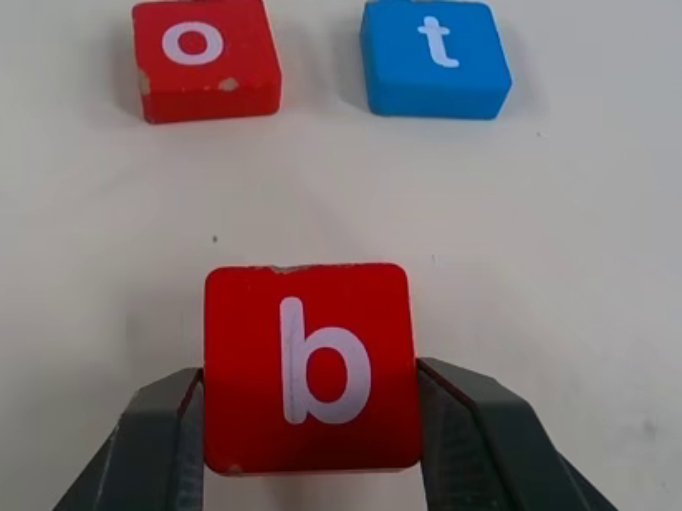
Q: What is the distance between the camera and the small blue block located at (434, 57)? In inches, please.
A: It's roughly 5.9 in from the lens.
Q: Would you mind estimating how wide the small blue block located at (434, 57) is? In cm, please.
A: 3.3 cm or so.
